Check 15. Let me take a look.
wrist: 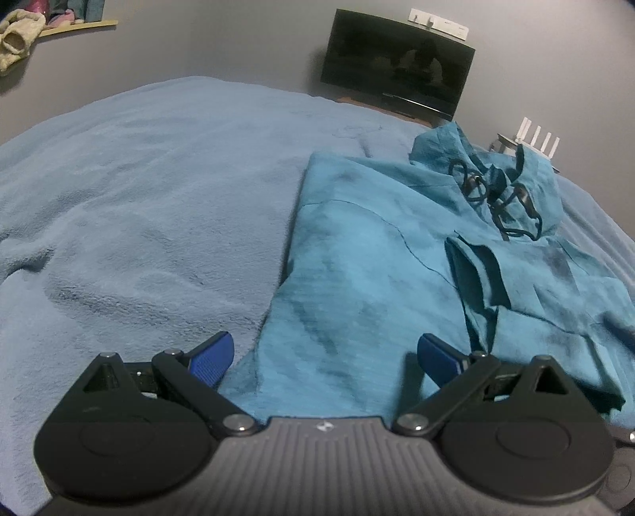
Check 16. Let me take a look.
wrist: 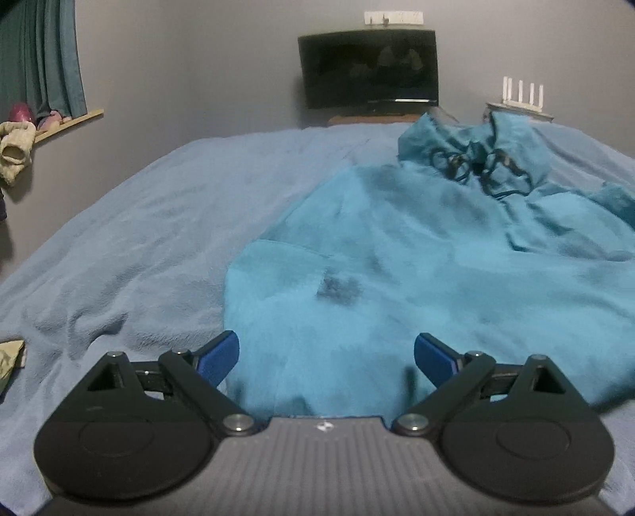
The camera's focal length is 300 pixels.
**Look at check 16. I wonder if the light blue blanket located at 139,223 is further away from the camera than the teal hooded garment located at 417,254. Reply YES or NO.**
YES.

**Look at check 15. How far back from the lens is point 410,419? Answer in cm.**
6.5 centimeters.

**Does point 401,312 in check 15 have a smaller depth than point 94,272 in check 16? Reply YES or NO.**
YES.

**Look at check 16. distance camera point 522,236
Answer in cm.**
33.5 centimeters.

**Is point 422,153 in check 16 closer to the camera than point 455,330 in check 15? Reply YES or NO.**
NO.

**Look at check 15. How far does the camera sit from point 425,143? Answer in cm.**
49.6 centimeters.

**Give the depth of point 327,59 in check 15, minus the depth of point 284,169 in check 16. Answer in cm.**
84.6 centimeters.

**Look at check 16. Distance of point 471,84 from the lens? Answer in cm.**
146.5 centimeters.

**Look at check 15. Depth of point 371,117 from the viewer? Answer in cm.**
70.7 centimeters.

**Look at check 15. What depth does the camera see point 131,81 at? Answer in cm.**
135.5 centimeters.

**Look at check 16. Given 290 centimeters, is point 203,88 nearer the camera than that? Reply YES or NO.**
YES.

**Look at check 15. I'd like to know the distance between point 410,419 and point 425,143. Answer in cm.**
54.2 centimeters.

